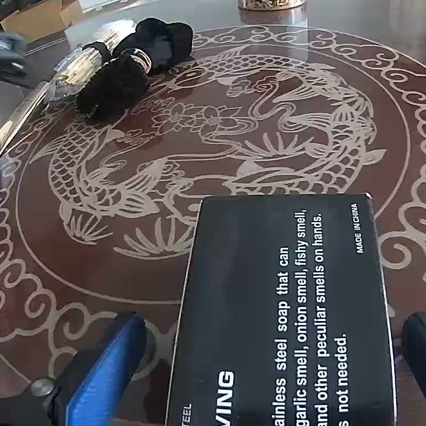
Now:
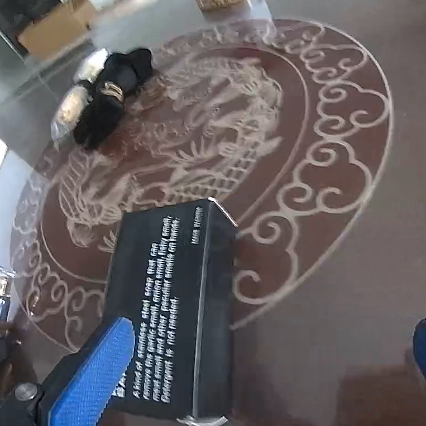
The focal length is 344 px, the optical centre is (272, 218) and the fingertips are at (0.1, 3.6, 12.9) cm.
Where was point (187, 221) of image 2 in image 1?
[339, 221]
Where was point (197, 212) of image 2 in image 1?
[353, 210]
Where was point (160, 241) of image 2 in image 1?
[296, 245]
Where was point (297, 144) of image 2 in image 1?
[407, 161]
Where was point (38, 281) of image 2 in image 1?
[3, 282]
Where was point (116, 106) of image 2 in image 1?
[143, 79]
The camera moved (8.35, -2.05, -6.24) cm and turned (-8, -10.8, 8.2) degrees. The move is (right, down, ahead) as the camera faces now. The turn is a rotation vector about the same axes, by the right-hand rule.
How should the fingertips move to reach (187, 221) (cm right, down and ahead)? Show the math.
In image 1: (339, 221)
Lens distortion: small
Without the rotation = (339, 221) rotated by (8, 10.8, -8.2) degrees = (407, 156)
Disparity in x = 407 − 187 = 220 px
Pixels from centre = 407 − 272 = 135 px
Depth = (focal length × move right − pixels from centre × move ahead) / disparity = (344 × 8.35 − 135 × (-6.24)) / 220 = (2872.4 − (-842.4)) / 220 = 3714.8 / 220 = 16.9 cm
Right of the camera = (x − centre x) × depth / focal length = (187 − 272) × 16.9 / 344 = -4.2 cm
Down from the camera = (y − centre y) × depth / focal length = (221 − 218) × 16.9 / 344 = 0.1 cm
Offset = (right, down, depth) − fingertips = (-4.2, 0.1, 16.9) − (0.1, 3.6, 12.9) = (-4.3, -3.5, 4.0) cm
Would closing now pinch that exact spot? no
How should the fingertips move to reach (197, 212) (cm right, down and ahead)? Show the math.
In image 1: (353, 210)
Lens distortion: small
Without the rotation = (353, 210) rotated by (8, 10.8, -8.2) degrees = (422, 142)
Disparity in x = 422 − 197 = 225 px
Pixels from centre = 422 − 272 = 150 px
Depth = (focal length × move right − pixels from centre × move ahead) / disparity = (344 × 8.35 − 150 × (-6.24)) / 225 = (2872.4 − (-936)) / 225 = 3808.4 / 225 = 16.9 cm
Right of the camera = (x − centre x) × depth / focal length = (197 − 272) × 16.9 / 344 = -3.7 cm
Down from the camera = (y − centre y) × depth / focal length = (212 − 218) × 16.9 / 344 = -0.3 cm
Offset = (right, down, depth) − fingertips = (-3.7, -0.3, 16.9) − (0.1, 3.6, 12.9) = (-3.8, -3.9, 4.0) cm
Would closing now pinch that exact spot? no
